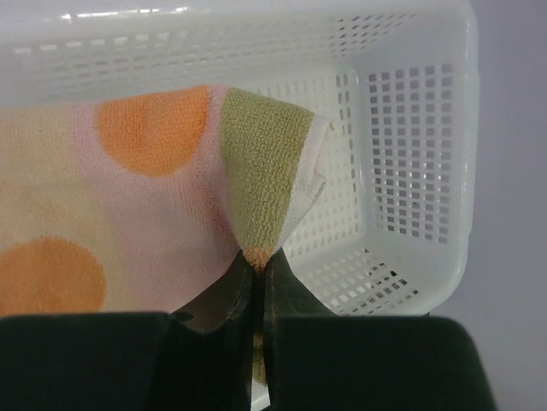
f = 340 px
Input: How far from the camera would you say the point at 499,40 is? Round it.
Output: 25 centimetres.
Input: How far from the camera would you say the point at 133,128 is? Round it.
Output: 14 centimetres.
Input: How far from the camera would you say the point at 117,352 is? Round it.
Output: 3 centimetres.
